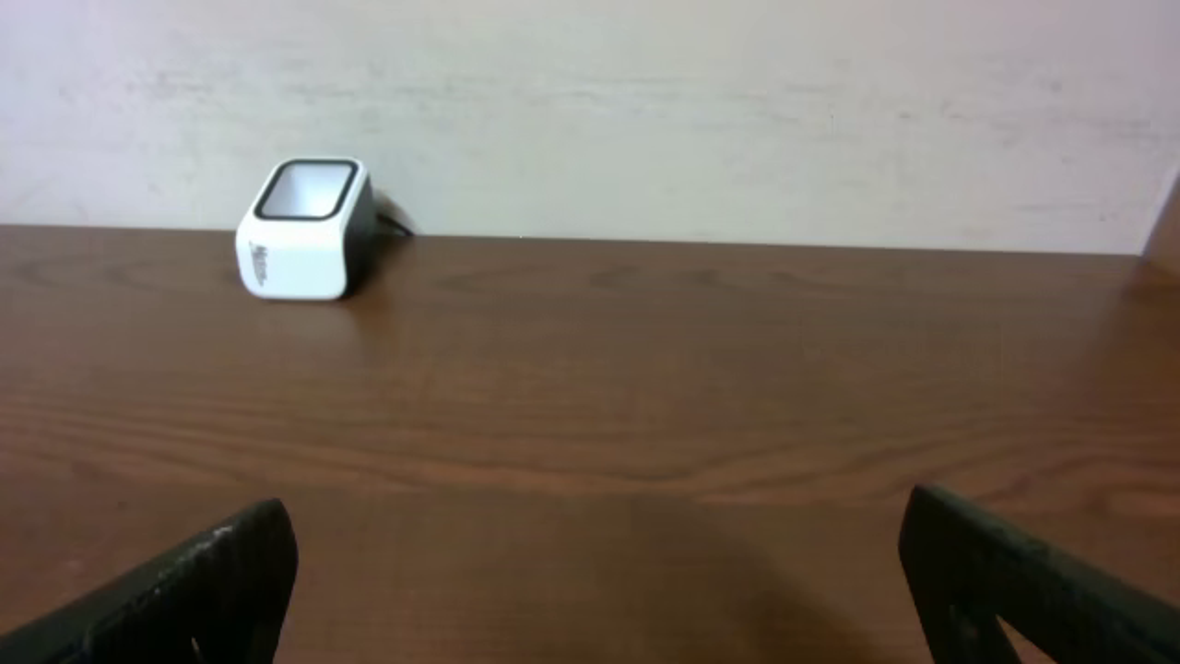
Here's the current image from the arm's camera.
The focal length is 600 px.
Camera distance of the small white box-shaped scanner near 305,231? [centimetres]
46.6 cm
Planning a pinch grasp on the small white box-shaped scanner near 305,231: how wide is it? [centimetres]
10.6 cm
